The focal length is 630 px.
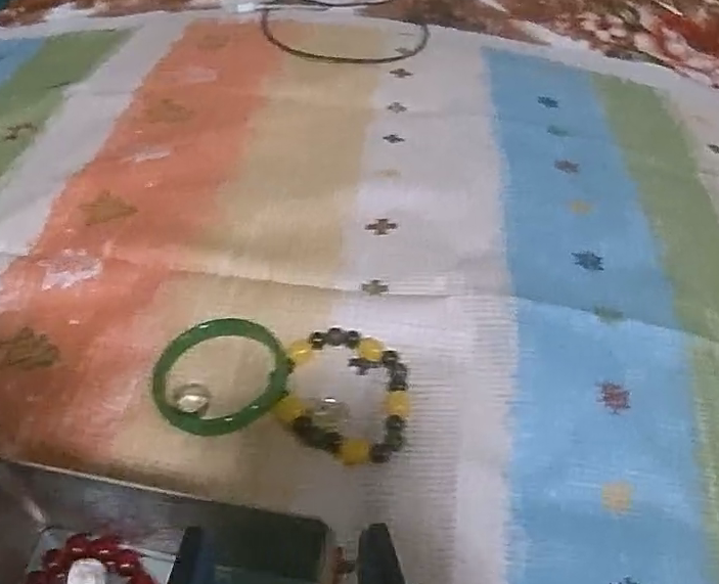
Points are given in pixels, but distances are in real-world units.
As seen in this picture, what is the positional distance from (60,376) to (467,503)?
221 mm

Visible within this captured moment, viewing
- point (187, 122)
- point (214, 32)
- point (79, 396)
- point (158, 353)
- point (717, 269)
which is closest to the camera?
point (79, 396)

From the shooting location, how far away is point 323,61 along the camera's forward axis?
58.0 cm

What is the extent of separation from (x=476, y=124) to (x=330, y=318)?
0.841 feet

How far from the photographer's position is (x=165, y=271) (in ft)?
1.220

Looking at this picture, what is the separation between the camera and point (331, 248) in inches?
15.56

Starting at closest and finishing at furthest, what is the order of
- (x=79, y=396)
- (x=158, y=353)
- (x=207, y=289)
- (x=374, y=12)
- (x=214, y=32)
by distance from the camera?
(x=79, y=396) < (x=158, y=353) < (x=207, y=289) < (x=214, y=32) < (x=374, y=12)

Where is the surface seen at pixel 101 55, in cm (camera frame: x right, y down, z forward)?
(-26.1, -26.0, 59.5)

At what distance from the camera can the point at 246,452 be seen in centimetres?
29.1

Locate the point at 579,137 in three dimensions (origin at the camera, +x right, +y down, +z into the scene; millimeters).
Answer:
(195, -141, 525)

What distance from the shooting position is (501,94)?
0.563m

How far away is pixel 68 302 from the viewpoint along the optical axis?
1.141 ft

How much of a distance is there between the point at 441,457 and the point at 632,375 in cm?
13.0

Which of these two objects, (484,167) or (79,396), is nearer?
(79,396)

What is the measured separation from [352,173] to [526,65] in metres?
0.291

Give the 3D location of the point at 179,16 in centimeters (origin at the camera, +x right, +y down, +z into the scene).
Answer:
(-19.7, -32.6, 66.1)

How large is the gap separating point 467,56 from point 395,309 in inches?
14.79

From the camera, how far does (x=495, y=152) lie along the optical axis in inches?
19.24

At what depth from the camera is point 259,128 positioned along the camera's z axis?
0.491 m

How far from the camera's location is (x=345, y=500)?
0.277 meters

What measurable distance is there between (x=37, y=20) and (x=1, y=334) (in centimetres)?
56.7

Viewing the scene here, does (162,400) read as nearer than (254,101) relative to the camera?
Yes

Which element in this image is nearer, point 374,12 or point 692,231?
point 692,231
